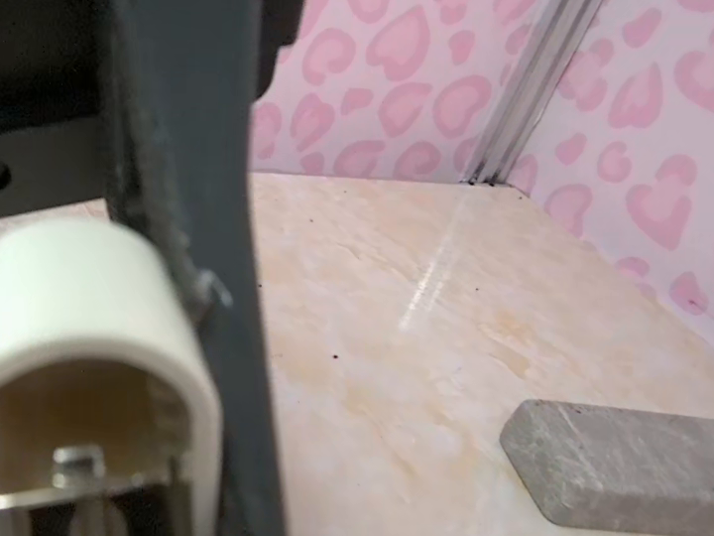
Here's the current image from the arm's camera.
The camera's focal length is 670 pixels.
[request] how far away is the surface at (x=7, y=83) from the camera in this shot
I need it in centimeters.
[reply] 9.3 cm
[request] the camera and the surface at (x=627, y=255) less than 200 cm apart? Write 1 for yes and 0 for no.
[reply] 1
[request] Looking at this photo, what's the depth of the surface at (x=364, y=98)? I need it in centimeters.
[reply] 81.3 cm
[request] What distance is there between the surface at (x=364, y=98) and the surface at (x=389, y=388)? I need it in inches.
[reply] 16.4 in
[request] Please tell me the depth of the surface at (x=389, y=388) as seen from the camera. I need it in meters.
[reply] 0.486 m
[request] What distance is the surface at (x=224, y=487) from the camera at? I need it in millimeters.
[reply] 56 mm
